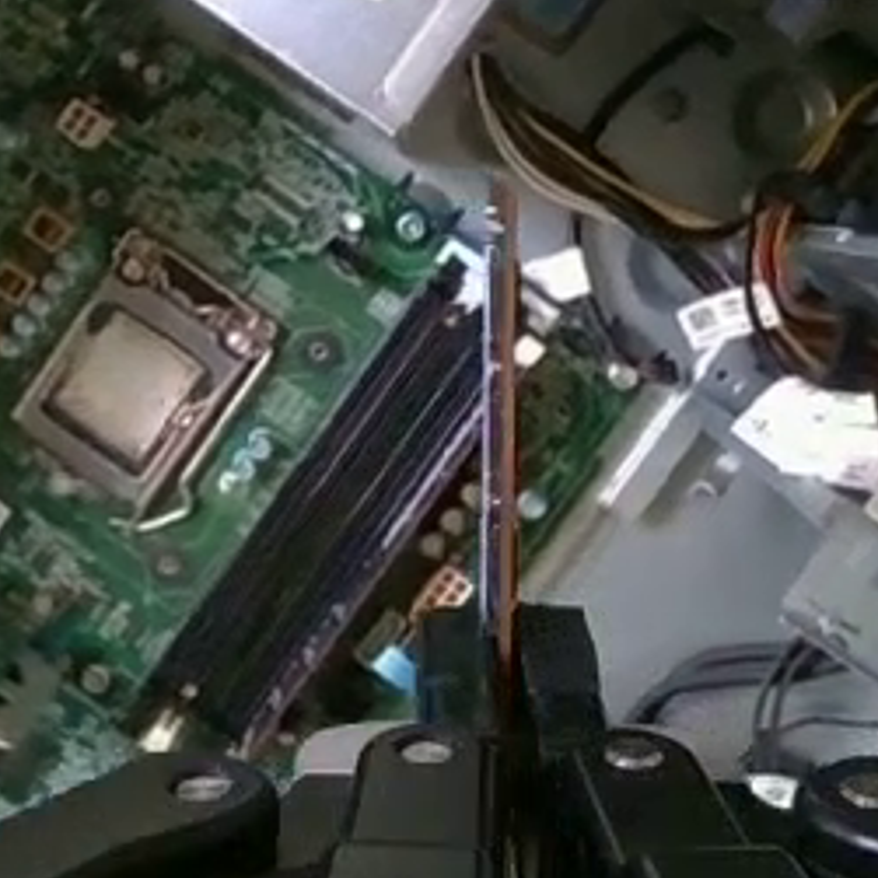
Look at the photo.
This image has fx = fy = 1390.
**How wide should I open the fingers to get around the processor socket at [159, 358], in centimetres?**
5 cm

